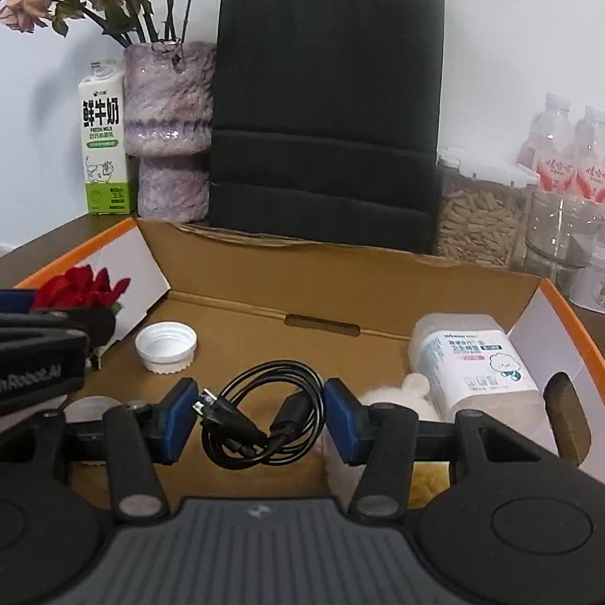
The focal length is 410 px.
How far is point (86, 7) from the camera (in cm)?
42.7
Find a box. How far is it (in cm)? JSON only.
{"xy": [581, 337], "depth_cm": 17.7}
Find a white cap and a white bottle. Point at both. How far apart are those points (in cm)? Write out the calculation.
White cap: pixel (167, 346), depth: about 25.9 cm
White bottle: pixel (472, 367), depth: about 20.0 cm
Difference in the image plane: about 17.9 cm
Depth difference = 25.9 - 20.0 = 5.9 cm
Distance = sqrt(difference in the image plane^2 + depth difference^2) = sqrt(17.9^2 + 5.9^2) = 18.8 cm
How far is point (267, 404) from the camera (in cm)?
23.6
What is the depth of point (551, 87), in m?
0.362
